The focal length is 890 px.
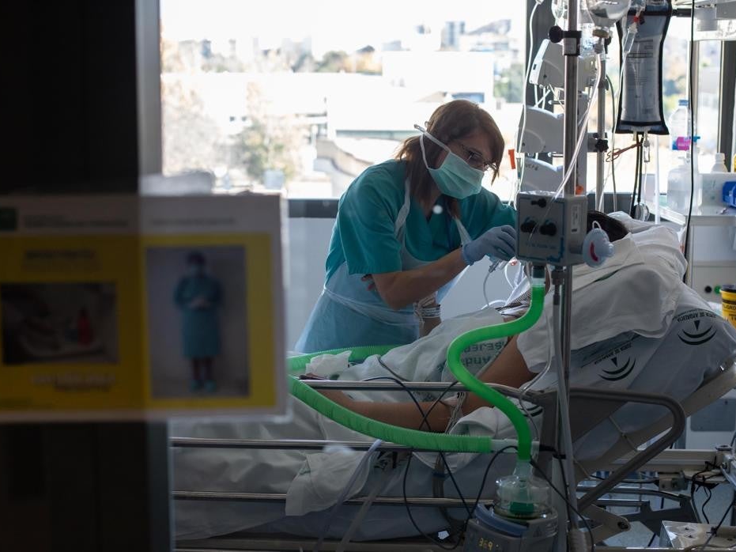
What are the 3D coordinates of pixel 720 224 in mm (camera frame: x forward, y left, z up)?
(2750, -1083, 159)

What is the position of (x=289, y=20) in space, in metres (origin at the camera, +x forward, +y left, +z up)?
(3.26, 0.29, 0.94)

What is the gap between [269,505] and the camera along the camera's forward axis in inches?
71.8

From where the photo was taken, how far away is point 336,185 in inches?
135

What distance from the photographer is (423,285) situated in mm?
2385

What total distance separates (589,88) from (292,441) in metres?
1.37

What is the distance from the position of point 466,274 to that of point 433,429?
1.69m

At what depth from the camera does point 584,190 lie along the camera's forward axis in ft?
6.68

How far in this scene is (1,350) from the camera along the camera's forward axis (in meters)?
0.70

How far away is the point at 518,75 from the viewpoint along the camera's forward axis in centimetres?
363

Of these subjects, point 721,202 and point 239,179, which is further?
point 721,202

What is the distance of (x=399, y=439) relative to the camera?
5.56 ft

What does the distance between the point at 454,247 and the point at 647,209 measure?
813 mm

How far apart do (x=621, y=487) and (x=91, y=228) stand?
2.01 m

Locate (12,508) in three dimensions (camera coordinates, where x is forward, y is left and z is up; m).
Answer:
(0.74, 0.30, -0.20)

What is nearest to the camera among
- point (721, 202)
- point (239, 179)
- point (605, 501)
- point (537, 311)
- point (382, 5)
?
point (239, 179)

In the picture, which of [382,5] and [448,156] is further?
[382,5]

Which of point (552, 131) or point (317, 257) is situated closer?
point (552, 131)

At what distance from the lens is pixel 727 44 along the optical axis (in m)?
3.45

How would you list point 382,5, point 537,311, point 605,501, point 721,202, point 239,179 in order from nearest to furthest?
point 239,179 → point 537,311 → point 605,501 → point 721,202 → point 382,5

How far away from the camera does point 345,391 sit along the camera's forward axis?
2.17m

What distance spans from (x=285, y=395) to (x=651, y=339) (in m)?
1.43

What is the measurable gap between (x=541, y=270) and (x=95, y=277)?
1.01 metres
